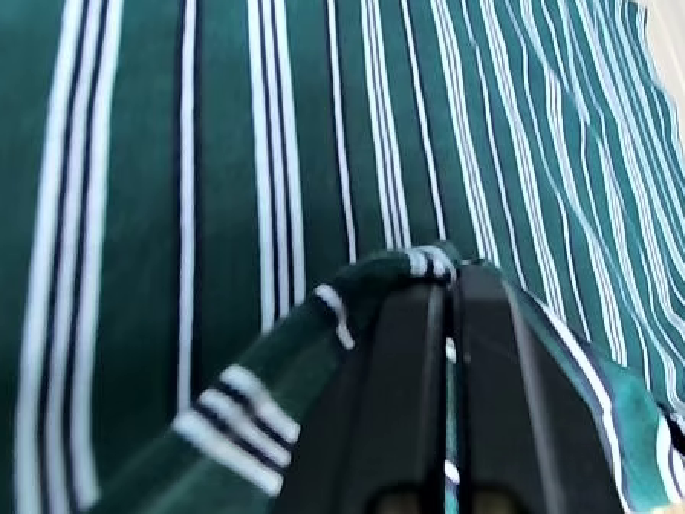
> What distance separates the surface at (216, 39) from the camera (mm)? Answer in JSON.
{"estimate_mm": 145}
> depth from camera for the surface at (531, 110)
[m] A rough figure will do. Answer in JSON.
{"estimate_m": 0.24}
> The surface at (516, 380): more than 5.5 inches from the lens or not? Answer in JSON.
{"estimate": false}
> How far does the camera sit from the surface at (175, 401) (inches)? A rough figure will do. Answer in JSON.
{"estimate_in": 5}
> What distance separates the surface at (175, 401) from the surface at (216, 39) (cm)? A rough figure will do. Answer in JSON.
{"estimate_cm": 10}
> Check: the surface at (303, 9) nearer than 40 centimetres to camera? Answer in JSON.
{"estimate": true}
